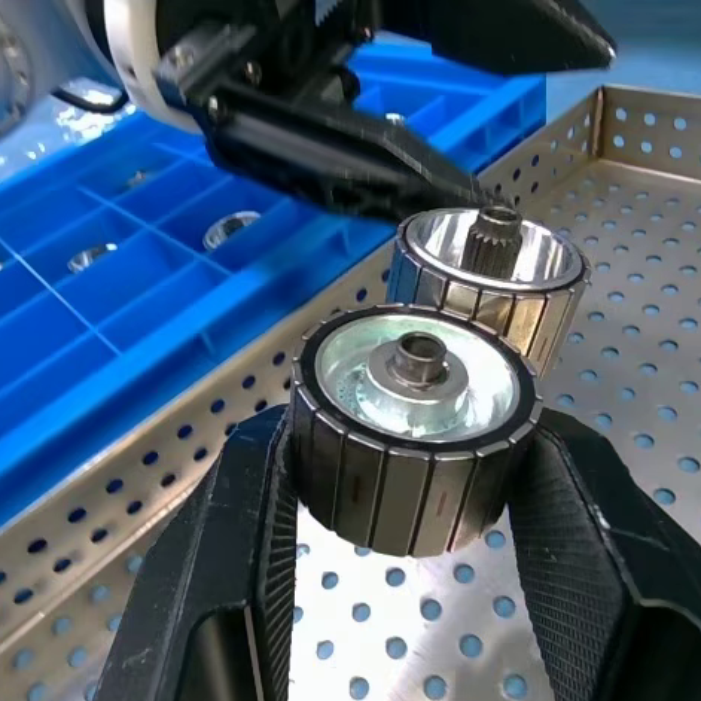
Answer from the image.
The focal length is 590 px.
to bring the ridged metal roller to the blue tray @ x=87, y=350, closer to camera or farther from camera? -> farther
Would the ridged metal roller be too wide to fit between fingers spread 6 centimeters apart? -> no
If the robot picked up the ridged metal roller, would it need to carry it left or right to reach the blue tray @ x=87, y=350? -> left
